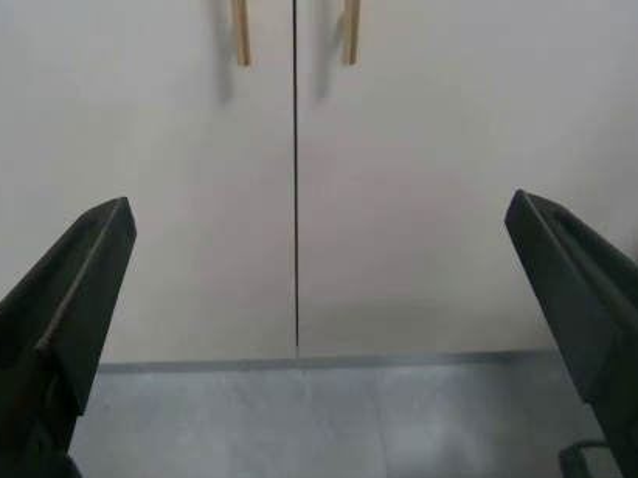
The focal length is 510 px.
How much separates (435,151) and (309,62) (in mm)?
130

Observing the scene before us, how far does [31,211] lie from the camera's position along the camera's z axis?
44.5 cm

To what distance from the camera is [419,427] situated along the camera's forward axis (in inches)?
27.20

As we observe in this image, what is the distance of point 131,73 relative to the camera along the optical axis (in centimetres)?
36.0

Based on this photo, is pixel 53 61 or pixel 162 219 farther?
pixel 162 219

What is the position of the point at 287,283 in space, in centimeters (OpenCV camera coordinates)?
(-3.3, 4.6, 52.8)

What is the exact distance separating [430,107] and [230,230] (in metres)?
0.206

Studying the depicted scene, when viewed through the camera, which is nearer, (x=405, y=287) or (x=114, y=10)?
(x=114, y=10)

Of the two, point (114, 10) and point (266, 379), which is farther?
point (266, 379)

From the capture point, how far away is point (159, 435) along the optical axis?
66.2 centimetres

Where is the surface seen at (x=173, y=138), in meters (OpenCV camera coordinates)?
(-0.117, -0.080, 0.399)

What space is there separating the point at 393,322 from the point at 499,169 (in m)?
0.220

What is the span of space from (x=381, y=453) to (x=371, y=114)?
464 millimetres

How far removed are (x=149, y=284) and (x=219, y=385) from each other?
0.817 ft

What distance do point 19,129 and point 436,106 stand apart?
1.075ft

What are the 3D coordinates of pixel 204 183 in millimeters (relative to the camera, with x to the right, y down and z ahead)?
(-99, -47, 432)

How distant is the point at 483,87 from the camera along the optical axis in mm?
387

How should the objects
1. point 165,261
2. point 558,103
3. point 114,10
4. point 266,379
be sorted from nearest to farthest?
1. point 114,10
2. point 558,103
3. point 165,261
4. point 266,379

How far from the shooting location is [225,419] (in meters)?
0.679

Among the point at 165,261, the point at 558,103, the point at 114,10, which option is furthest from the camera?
the point at 165,261

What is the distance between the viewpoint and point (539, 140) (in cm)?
42.5

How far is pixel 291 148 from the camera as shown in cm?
41.3

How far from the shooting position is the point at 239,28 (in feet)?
1.101
